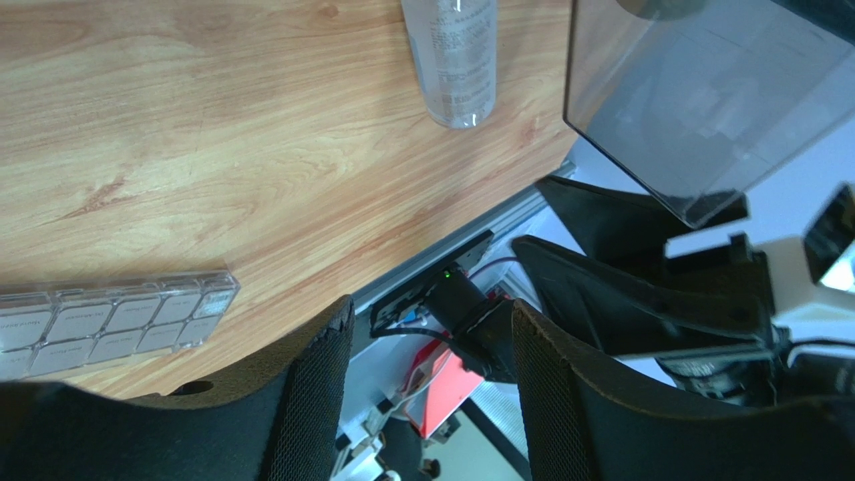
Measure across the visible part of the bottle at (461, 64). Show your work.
True size ≈ 4.0 cm
Edge pixels: (415, 64), (495, 64)
Apparent size = 495 - 415 = 80 px
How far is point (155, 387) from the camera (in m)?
0.274
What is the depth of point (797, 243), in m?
0.230
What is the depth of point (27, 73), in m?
0.118
